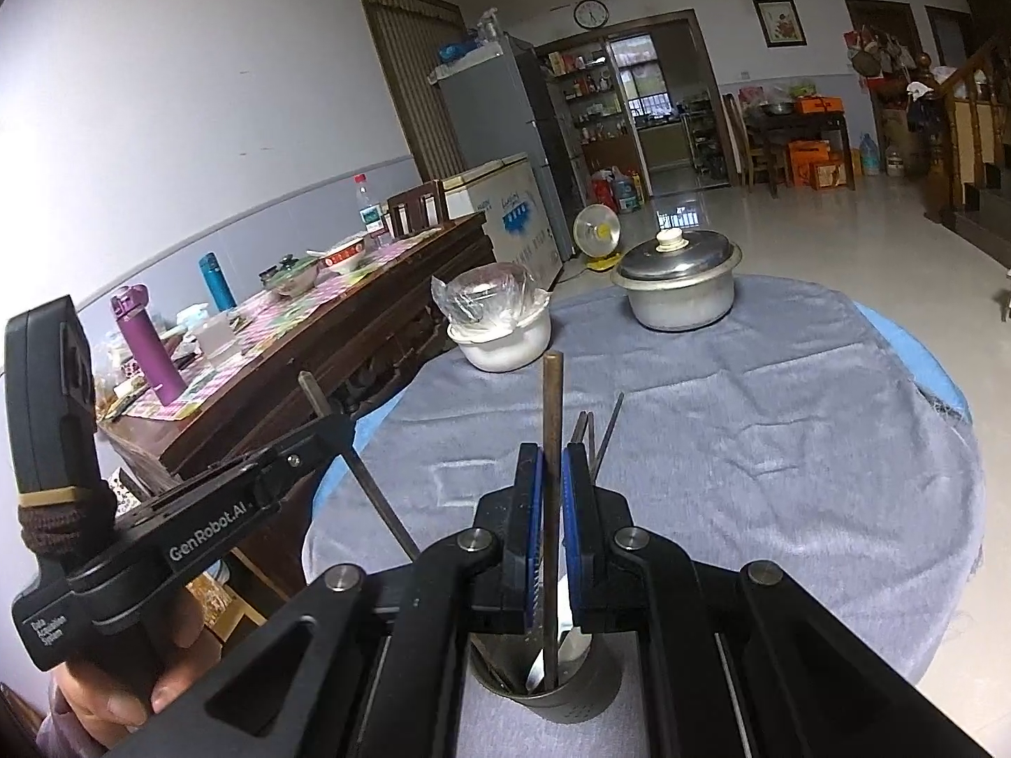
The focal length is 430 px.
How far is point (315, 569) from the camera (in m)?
0.412
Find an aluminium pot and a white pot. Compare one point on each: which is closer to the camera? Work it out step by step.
Aluminium pot: pixel (676, 277), depth ≈ 61.0 cm
White pot: pixel (497, 355), depth ≈ 69.1 cm
Depths: 61.0 < 69.1
Closer: aluminium pot
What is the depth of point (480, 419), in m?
0.614
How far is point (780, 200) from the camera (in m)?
3.280
